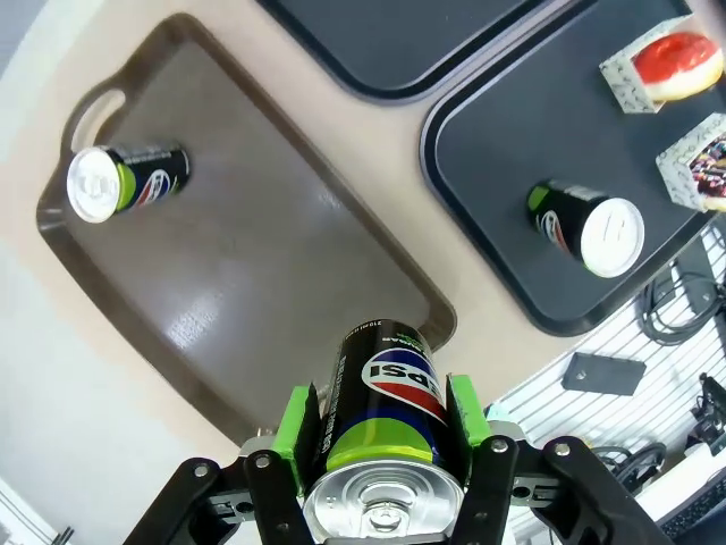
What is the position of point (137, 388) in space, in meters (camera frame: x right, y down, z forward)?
(-0.289, 0.118, 0.443)

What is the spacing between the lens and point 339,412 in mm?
127

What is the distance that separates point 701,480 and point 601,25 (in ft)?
3.06

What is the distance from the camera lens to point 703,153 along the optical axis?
27.6cm

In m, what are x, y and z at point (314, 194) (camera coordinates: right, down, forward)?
(-0.049, -0.086, 0.347)

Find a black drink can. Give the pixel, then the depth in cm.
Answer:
(385, 397), 12.5 cm

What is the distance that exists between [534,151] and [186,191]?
0.32 metres

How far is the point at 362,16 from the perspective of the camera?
28.7 cm

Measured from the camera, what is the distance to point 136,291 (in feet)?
1.28

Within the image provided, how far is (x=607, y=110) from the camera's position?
1.010 feet

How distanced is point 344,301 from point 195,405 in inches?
8.17

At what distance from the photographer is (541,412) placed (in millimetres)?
612

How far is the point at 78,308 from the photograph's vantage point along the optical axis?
403 mm

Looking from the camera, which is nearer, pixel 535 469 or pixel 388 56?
pixel 535 469

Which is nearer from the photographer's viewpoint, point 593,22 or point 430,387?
point 430,387

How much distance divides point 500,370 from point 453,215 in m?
0.18

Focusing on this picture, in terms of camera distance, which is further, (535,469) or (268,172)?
(268,172)

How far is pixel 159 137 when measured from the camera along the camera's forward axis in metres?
0.33
